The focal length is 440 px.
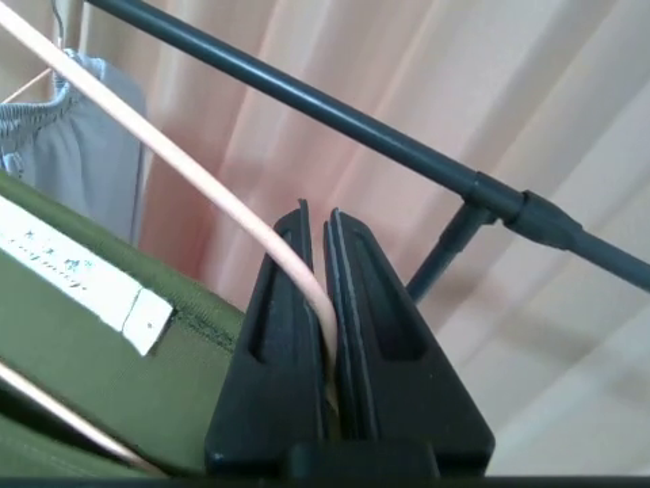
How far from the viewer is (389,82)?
516 mm

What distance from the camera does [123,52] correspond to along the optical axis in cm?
55.5

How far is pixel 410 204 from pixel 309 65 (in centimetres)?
22.0

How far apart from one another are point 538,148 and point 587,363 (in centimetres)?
37.1

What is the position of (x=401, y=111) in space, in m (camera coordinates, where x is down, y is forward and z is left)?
(-0.156, 0.532, -0.089)

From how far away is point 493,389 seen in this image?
769 mm

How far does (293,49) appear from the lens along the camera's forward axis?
51.4 cm

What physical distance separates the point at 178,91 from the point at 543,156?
461mm

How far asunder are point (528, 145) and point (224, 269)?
19.73 inches

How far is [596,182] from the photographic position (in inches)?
21.25

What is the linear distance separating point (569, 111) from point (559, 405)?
49.9 centimetres

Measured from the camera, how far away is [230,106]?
570 mm

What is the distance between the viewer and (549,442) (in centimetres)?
81.0

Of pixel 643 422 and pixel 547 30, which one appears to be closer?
pixel 547 30

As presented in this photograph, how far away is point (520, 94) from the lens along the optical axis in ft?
1.639

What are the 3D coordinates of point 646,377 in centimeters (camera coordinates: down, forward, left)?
(19.9, 69.3, -47.7)

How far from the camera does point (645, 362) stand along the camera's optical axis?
2.231ft

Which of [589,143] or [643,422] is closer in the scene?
[589,143]

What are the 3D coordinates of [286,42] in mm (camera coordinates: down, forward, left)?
(-235, 511, 46)

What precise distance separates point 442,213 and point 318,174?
0.566ft
